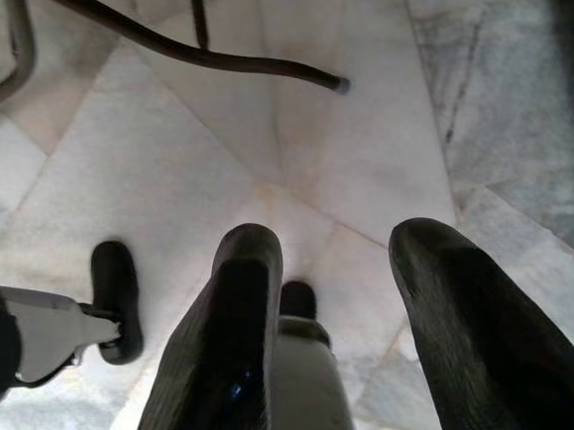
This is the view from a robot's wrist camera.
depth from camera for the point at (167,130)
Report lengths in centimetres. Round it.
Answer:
65 cm
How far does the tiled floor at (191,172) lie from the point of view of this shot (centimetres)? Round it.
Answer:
65 cm
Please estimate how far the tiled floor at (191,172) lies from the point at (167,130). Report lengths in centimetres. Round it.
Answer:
8 cm
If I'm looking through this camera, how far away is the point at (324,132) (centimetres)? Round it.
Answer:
65 cm
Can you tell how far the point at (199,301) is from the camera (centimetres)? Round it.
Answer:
7 cm
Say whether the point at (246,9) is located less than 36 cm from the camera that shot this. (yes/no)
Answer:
no
